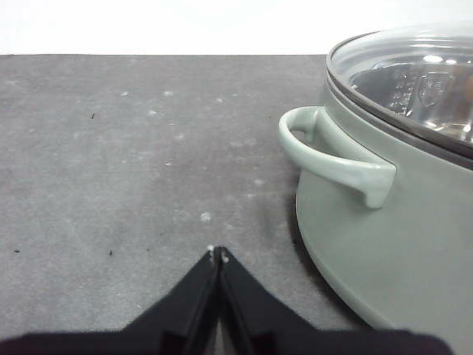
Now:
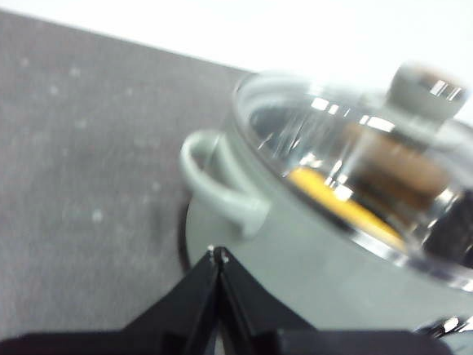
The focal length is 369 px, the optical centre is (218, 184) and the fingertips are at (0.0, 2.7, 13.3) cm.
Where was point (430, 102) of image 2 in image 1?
out of view
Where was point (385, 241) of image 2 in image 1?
out of view
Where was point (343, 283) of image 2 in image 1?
out of view
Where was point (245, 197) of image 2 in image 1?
[363, 162]
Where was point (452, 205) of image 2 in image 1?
out of view
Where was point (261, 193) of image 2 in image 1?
[382, 154]
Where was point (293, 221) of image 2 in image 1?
[431, 177]
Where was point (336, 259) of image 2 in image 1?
out of view
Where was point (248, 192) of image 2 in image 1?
[365, 156]
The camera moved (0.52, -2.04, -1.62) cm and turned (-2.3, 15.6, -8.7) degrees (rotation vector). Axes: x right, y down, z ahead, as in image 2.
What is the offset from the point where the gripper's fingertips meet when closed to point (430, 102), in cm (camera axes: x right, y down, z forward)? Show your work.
Same point in image 1: out of view, so can't triangulate
Estimated depth ≈ 22.8 cm
Right of the camera = (x - centre x) × depth / focal length = (430 - 218) × 22.8 / 369 = 13.1 cm
Down from the camera = (y - centre y) × depth / focal length = (102 - 184) × 22.8 / 369 = -5.1 cm
From the fingertips = (right, down, depth) - fingertips = (13.1, -5.1, 22.8) - (0.0, 2.7, 13.3) = (13.1, -7.8, 9.5) cm
Between the fingers? no
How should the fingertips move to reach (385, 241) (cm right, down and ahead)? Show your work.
Same point in image 1: out of view, so can't triangulate
Estimated depth ≈ 17.4 cm
Right of the camera = (x - centre x) × depth / focal length = (385 - 218) × 17.4 / 369 = 7.9 cm
Down from the camera = (y - centre y) × depth / focal length = (241 - 184) × 17.4 / 369 = 2.7 cm
From the fingertips = (right, down, depth) - fingertips = (7.9, 2.7, 17.4) - (0.0, 2.7, 13.3) = (7.9, 0.0, 4.1) cm
Between the fingers? no
